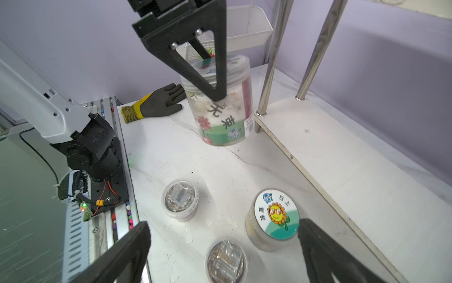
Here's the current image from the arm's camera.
What's the approach-axis offset to the sunflower-label lid near (276,214) from the fingertips (inches)? Answer: 4.9 inches
Which side would I find the sunflower-label lid near (276,214) on relative to my fingers, left or right? Answer: right
